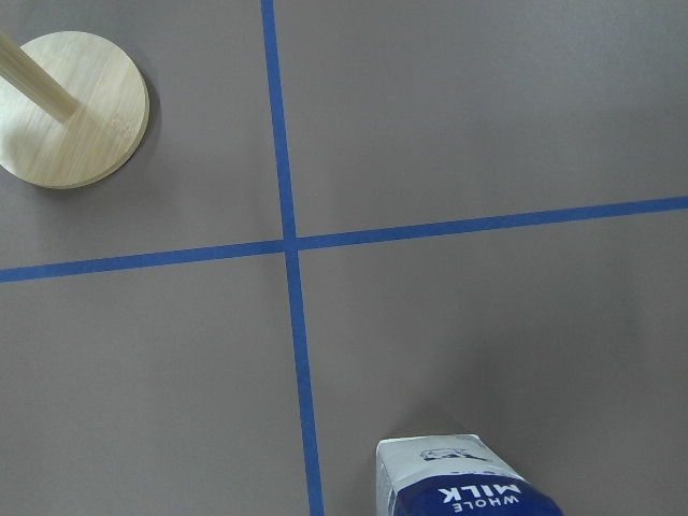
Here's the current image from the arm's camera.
* **closest to lens, the surface at (522, 219) or the surface at (417, 466):** surface at (417, 466)
* **the surface at (204, 488) camera distance (centimeters):** 36
* **the surface at (614, 217) z distance from camera (centimeters):** 39
